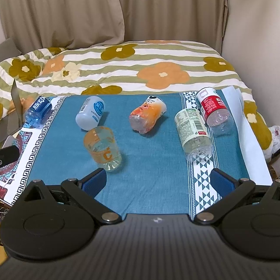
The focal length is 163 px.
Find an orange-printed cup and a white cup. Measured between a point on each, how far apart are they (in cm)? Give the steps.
Orange-printed cup: at (148, 115), depth ≈ 35.3 cm
White cup: at (90, 113), depth ≈ 35.9 cm
Offset in the image plane ≈ 13.7 cm
Depth offset = 35.9 - 35.3 = 0.6 cm
Distance = √(offset in the image plane² + depth offset²) = √(13.7² + 0.6²) = 13.7 cm
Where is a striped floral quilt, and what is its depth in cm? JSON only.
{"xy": [133, 67], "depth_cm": 92.7}
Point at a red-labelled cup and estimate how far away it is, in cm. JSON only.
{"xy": [214, 109], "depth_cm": 35.7}
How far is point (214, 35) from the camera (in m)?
1.236
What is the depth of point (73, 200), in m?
0.068
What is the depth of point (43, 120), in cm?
42.1
